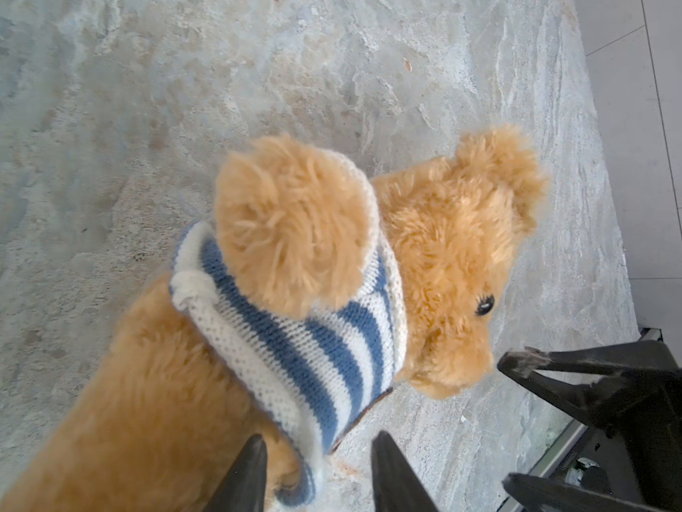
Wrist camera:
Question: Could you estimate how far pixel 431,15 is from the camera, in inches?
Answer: Its depth is about 12.4 inches.

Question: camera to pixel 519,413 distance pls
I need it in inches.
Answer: Close to 13.9 inches.

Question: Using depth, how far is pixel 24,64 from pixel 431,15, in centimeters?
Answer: Just about 31.6 centimeters.

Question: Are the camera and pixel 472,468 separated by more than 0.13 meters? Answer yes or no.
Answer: yes

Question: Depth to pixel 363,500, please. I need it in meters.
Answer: About 0.244 meters.

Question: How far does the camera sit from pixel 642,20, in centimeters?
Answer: The camera is 47.2 centimeters from pixel 642,20.

